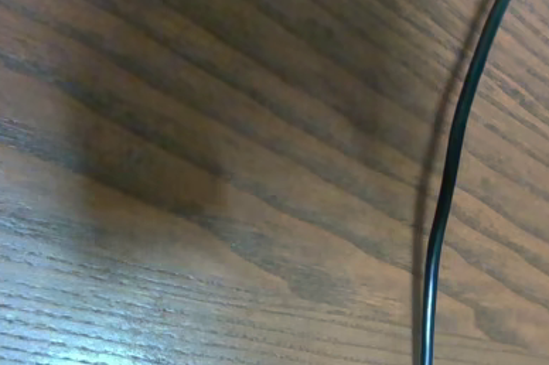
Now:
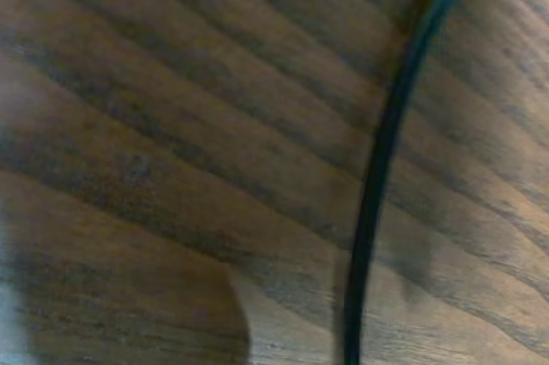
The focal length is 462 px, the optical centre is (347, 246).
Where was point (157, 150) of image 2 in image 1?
[145, 143]
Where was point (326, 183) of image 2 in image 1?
[270, 164]
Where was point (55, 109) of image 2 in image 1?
[75, 117]
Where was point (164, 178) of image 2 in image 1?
[151, 163]
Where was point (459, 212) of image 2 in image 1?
[378, 186]
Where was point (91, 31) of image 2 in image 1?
[98, 64]
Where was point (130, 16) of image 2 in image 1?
[124, 52]
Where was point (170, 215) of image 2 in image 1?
[156, 189]
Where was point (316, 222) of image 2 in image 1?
[264, 194]
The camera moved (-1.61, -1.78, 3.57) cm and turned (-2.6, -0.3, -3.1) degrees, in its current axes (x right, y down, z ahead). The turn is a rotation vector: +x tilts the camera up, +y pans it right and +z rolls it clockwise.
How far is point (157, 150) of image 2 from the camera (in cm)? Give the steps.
In image 1: (145, 143)
Lens distortion: small
Without the rotation = (145, 143) rotated by (2.6, 0.3, 3.1) degrees = (152, 110)
Disparity in y = 110 - 150 = -40 px
Pixels from centre = 110 - 246 = -136 px
Depth = (focal length * move down - pixels from centre * move ahead) / disparity = (462 * (-1.78) - (-136) * 3.57) / (-40) = (-822.36 - (-485.52)) / (-40) = -336.84 / (-40) = 8.4 cm
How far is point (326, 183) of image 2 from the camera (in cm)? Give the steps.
In image 1: (270, 164)
Lens distortion: small
Without the rotation = (270, 164) rotated by (2.6, 0.3, 3.1) degrees = (277, 138)
Disparity in x = 277 - 326 = -49 px
Pixels from centre = 277 - 347 = -70 px
Depth = (focal length * move right - pixels from centre * move ahead) / disparity = (462 * (-1.61) - (-70) * 3.57) / (-49) = (-743.82 - (-249.9)) / (-49) = -493.92 / (-49) = 10.1 cm
